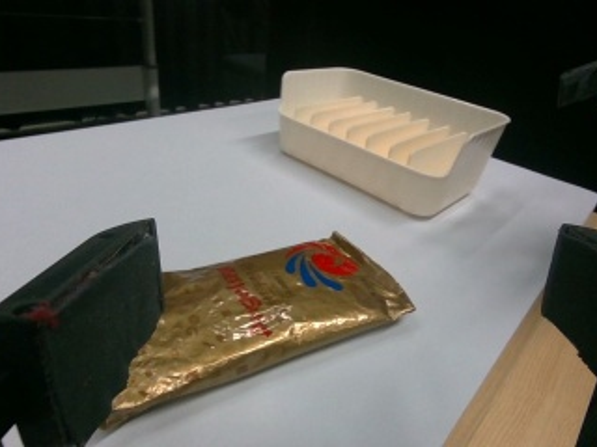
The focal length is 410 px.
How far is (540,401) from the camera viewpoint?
0.246 m

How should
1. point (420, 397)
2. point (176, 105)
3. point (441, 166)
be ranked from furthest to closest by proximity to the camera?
point (176, 105)
point (441, 166)
point (420, 397)

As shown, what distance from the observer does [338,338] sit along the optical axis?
244 mm

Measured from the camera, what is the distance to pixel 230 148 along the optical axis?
1.635 ft

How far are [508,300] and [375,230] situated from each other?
125 millimetres

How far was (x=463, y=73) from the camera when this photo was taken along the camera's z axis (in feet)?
2.693

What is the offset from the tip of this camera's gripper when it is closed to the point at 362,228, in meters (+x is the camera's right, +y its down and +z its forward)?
(0.045, -0.003, 0.261)

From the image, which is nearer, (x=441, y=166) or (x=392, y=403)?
(x=392, y=403)

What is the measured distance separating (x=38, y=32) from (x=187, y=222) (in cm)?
167.7

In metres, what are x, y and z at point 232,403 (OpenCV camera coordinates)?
(-0.034, 0.093, 0.210)

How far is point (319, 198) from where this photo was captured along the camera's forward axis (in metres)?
0.414

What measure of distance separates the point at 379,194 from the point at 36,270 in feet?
0.982

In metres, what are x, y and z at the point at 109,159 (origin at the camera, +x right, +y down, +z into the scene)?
(-0.199, -0.068, 0.434)

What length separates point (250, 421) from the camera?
0.663 ft

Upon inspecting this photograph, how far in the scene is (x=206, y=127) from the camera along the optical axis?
552 mm

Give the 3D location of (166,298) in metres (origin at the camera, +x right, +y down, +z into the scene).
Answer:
(-0.075, 0.043, 0.236)

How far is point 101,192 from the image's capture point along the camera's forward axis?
1.231 feet

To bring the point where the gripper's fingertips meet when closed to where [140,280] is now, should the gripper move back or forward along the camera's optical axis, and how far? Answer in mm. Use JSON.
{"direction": "back", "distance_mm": 33}

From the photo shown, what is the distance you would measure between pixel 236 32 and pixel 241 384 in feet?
8.121

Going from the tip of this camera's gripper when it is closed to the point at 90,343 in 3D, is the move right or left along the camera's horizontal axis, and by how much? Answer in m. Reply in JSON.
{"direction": "left", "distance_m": 0.047}

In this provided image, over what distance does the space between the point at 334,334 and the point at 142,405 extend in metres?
0.108

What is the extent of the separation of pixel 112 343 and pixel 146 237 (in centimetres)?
2.1

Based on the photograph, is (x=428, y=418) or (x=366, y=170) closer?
(x=428, y=418)

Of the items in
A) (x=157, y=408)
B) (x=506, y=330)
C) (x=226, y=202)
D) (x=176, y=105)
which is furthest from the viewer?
(x=176, y=105)

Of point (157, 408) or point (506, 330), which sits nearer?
point (157, 408)

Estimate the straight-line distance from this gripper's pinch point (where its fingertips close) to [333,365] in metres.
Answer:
0.145

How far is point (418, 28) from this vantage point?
2.992 feet
